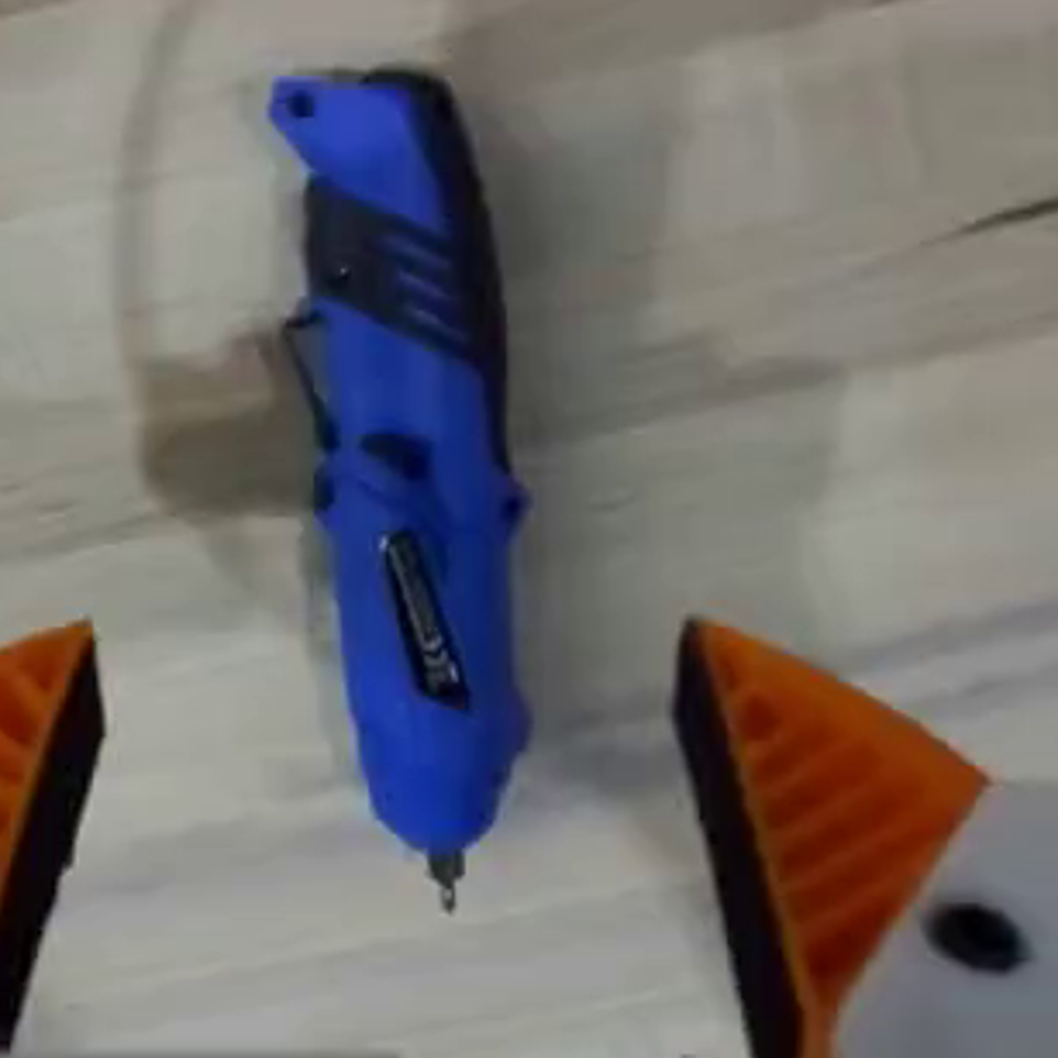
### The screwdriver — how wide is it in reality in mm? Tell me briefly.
Roughly 50 mm.

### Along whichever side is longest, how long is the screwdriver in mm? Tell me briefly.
About 215 mm, I think.

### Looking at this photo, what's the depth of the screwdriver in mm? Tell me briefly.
I'd say 310 mm.

